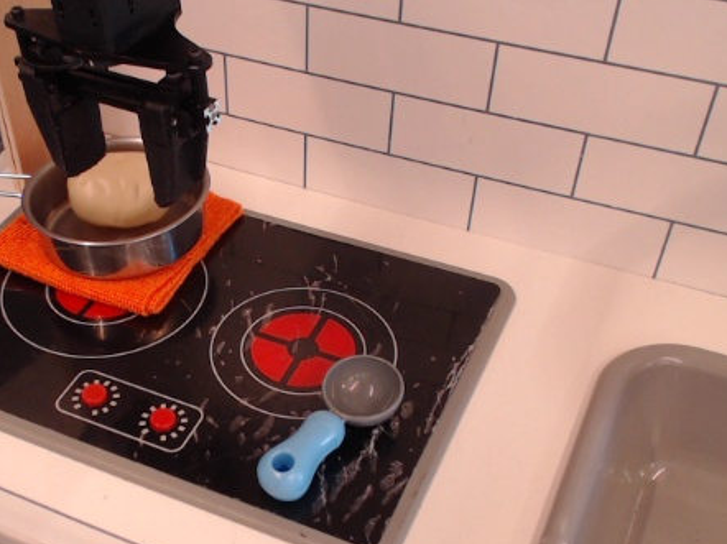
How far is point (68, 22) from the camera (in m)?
0.381
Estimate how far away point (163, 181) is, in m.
0.406
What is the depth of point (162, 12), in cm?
39.6
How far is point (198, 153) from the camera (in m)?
0.418
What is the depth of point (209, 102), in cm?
38.5
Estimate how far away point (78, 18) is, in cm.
37.7
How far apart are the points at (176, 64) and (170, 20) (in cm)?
3.7
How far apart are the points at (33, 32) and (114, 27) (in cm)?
4.4
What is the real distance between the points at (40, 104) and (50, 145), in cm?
2.1
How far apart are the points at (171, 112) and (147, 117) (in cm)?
1.1
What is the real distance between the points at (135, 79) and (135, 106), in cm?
1.2
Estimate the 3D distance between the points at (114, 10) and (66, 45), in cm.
2.8
